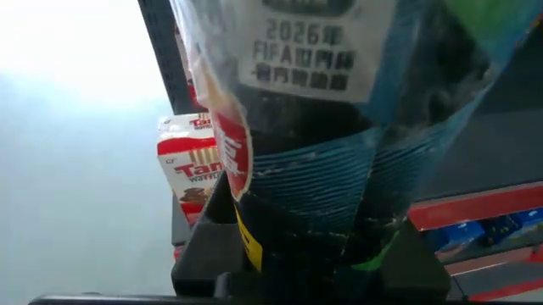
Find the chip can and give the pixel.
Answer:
(339,169)

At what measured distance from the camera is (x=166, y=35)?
36.2 cm

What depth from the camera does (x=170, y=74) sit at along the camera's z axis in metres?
0.405

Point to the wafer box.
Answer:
(191, 165)

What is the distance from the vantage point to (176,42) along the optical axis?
0.364 meters
